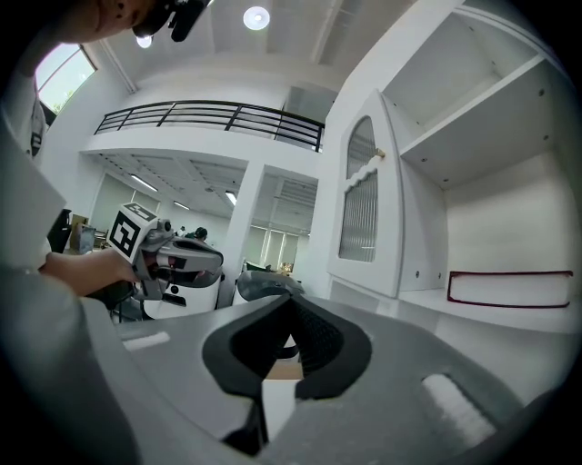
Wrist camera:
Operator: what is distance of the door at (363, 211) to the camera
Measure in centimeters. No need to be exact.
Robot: 36 centimeters
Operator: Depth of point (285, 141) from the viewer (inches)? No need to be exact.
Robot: 75 inches
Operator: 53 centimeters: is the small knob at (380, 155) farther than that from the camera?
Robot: no
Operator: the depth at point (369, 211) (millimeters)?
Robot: 331 millimeters
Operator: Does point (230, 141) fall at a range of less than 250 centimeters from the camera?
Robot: yes
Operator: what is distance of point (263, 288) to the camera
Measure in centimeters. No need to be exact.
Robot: 81 centimeters
